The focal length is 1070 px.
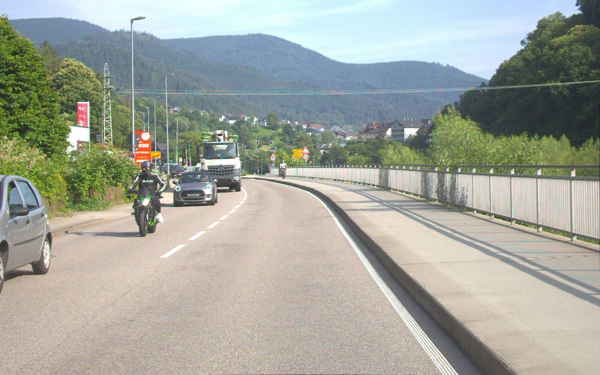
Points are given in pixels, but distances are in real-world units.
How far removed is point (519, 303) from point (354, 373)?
9.49ft

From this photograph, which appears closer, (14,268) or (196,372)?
(196,372)

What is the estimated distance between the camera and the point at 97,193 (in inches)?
1529

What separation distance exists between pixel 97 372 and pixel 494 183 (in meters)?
17.9

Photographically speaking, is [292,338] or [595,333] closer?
[595,333]

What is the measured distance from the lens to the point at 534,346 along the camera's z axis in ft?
25.7

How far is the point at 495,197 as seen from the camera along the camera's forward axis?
2454 cm

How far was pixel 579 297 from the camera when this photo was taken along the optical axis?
408 inches

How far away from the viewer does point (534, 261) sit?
45.6 ft

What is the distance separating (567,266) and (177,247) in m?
8.81

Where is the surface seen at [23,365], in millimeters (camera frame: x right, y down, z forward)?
(-2117, 1396, 8263)

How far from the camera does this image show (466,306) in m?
10.1

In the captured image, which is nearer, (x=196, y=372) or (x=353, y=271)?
(x=196, y=372)

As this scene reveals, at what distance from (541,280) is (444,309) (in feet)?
6.69

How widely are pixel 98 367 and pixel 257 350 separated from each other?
1.42 m

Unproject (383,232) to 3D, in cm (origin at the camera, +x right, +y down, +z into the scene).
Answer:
(165, 93, 2075)

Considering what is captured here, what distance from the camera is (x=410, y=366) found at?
8188mm

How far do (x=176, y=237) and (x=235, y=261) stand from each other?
20.6 feet

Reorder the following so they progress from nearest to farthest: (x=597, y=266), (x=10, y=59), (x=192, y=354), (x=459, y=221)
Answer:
(x=192, y=354), (x=597, y=266), (x=459, y=221), (x=10, y=59)

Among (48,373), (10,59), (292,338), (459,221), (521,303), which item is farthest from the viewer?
(10,59)

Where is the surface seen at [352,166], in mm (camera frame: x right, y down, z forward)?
(3682, -1187, 72340)

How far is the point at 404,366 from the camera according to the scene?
8266mm

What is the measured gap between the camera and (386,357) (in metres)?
8.58
